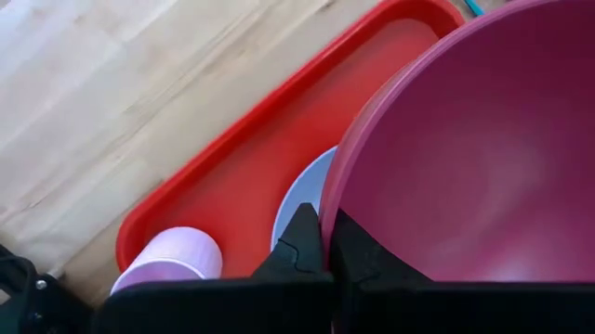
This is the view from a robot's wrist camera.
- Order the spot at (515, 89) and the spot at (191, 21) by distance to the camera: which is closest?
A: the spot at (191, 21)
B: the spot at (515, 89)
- B
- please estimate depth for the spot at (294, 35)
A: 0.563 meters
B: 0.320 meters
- B
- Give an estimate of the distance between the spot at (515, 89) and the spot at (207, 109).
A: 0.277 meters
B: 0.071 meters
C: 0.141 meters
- A
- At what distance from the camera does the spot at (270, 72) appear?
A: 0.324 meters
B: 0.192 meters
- A
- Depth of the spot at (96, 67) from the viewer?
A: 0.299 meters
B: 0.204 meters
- A
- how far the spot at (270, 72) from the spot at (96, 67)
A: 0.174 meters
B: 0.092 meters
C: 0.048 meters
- A
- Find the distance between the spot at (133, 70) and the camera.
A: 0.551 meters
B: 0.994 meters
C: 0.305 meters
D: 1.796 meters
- C
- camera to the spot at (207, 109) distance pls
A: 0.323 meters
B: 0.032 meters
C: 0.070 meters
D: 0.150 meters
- A
